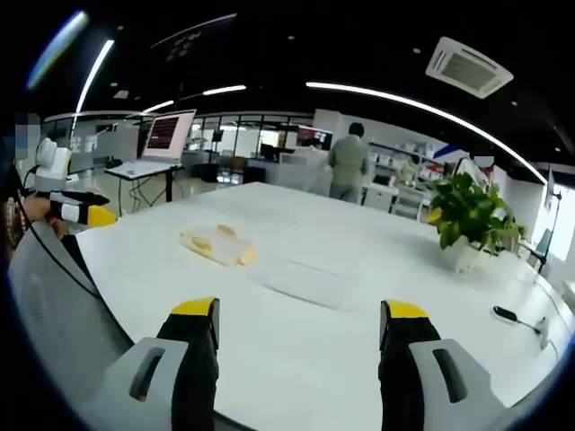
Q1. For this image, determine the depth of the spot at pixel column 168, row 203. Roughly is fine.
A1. About 65 centimetres

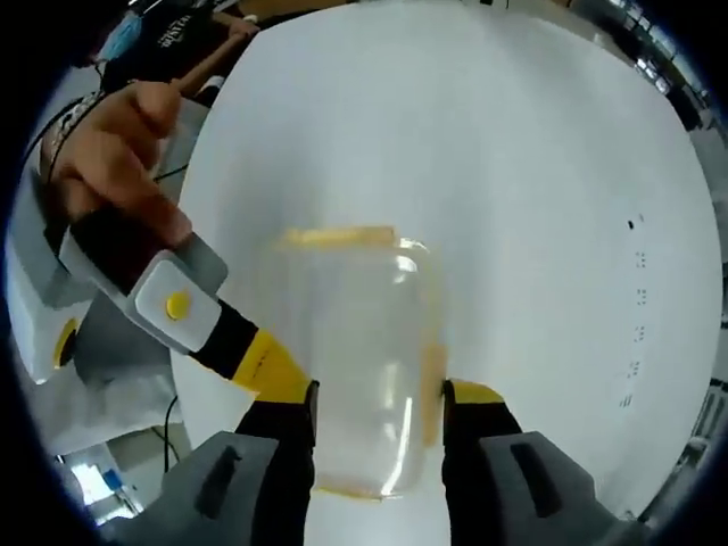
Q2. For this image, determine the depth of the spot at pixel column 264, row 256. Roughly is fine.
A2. About 21 centimetres

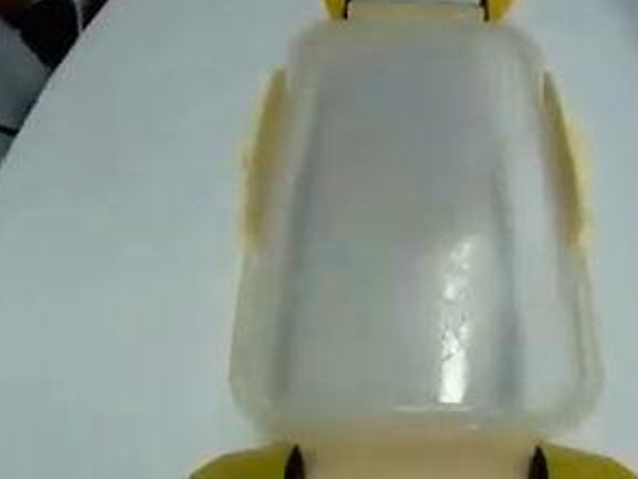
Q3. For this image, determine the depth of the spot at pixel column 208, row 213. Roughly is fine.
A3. About 24 centimetres

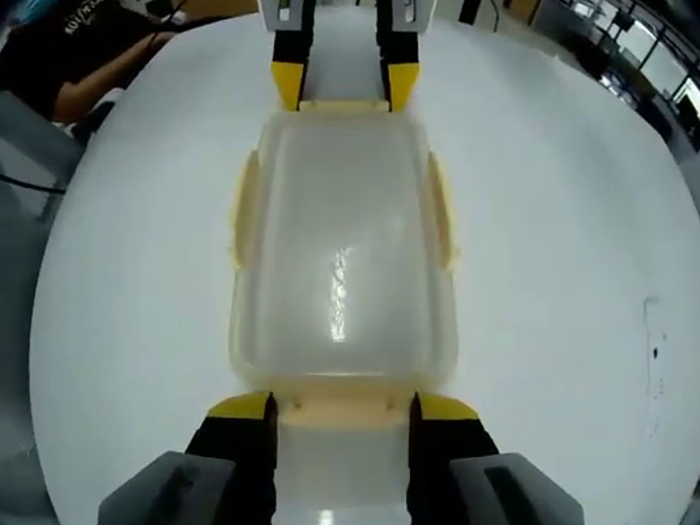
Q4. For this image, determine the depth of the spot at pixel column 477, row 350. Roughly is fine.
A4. About 13 centimetres

